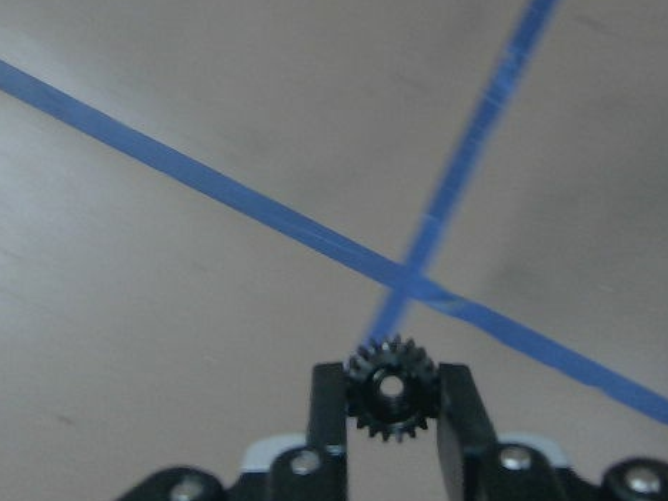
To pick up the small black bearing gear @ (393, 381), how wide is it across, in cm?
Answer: 2.0 cm
